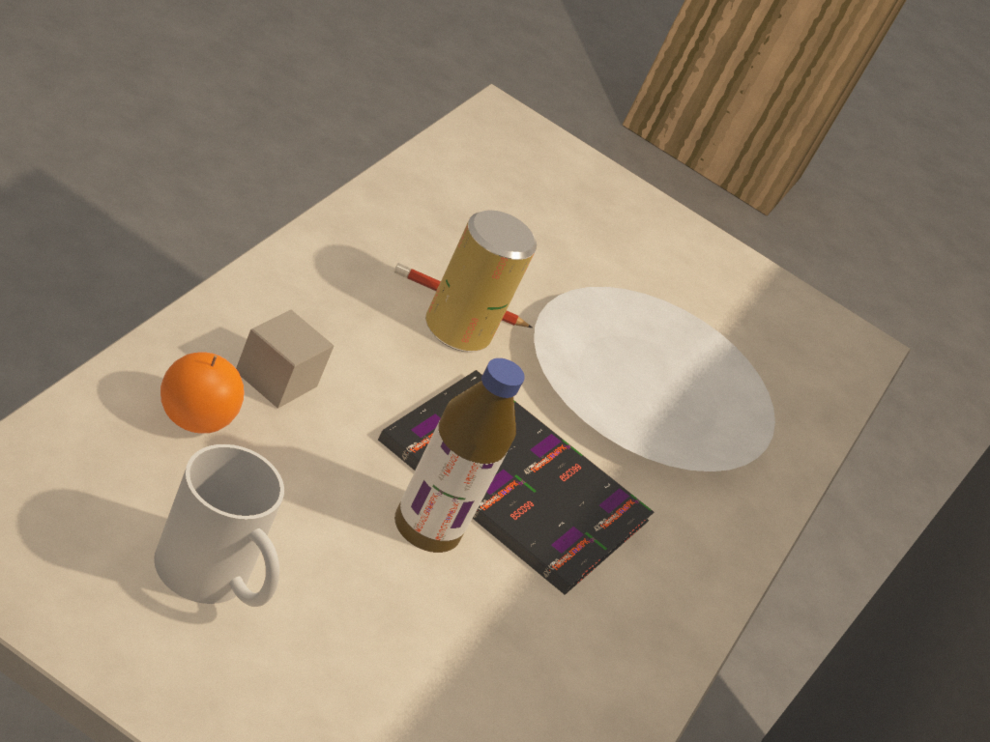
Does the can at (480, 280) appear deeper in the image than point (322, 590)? Yep.
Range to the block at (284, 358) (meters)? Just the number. 1.41
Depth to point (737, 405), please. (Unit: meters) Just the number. 1.66
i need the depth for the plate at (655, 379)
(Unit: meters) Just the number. 1.66
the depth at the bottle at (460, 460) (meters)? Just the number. 1.31
